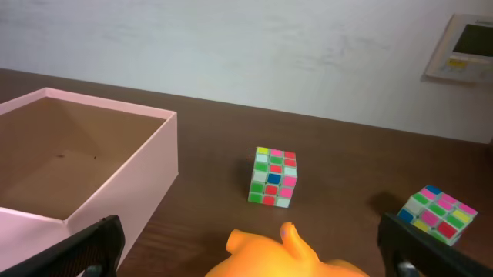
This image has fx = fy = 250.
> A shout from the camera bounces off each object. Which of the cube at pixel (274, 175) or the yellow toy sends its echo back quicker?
the yellow toy
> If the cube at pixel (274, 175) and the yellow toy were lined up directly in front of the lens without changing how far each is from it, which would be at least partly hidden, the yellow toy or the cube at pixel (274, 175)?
the cube
